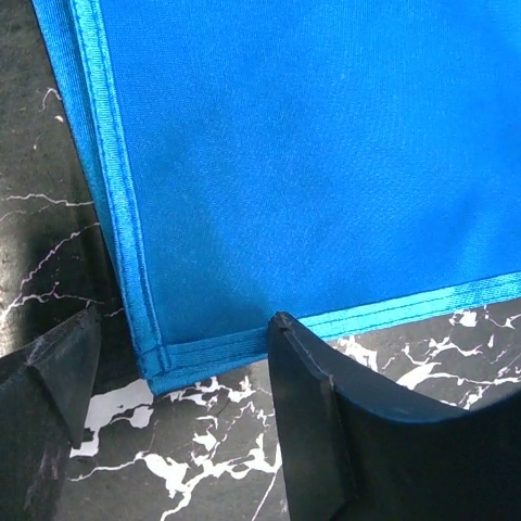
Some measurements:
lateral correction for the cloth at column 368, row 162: right
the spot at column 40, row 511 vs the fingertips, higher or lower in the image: lower
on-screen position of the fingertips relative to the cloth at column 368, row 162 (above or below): below
